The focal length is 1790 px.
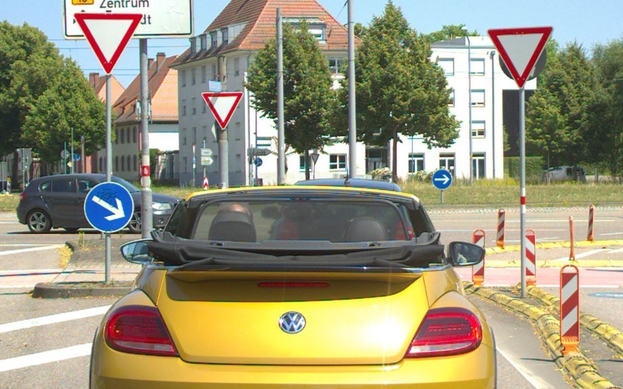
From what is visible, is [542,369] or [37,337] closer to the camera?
[542,369]

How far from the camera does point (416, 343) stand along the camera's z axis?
7.33 m

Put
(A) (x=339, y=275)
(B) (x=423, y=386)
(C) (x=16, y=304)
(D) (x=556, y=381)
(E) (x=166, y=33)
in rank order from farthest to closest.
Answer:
(E) (x=166, y=33), (C) (x=16, y=304), (D) (x=556, y=381), (A) (x=339, y=275), (B) (x=423, y=386)

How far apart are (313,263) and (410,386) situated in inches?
29.5

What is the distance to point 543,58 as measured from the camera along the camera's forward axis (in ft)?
70.1

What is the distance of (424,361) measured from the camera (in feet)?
23.9

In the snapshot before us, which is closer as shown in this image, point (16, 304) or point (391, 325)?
point (391, 325)

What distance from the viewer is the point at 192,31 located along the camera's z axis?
84.1ft

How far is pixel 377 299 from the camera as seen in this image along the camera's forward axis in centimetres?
748

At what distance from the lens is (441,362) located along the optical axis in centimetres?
743

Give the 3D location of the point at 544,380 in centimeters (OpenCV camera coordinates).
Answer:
(172, 137, 1315)

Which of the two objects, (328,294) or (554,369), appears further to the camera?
(554,369)

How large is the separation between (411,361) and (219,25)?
18772 millimetres

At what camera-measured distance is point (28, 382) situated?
42.4 feet

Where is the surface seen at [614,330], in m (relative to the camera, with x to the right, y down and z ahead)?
(2.82, 1.26, 16.56)

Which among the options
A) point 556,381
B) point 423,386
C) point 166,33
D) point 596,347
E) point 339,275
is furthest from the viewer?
point 166,33

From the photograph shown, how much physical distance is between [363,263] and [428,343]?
1.74 feet

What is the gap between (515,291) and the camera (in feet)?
73.2

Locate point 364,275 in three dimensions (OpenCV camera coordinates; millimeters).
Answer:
(227, 342, 7612)

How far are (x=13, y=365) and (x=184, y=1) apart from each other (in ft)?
39.9

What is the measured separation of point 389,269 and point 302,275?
0.37m

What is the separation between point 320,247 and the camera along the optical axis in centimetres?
864

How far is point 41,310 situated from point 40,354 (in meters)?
4.53
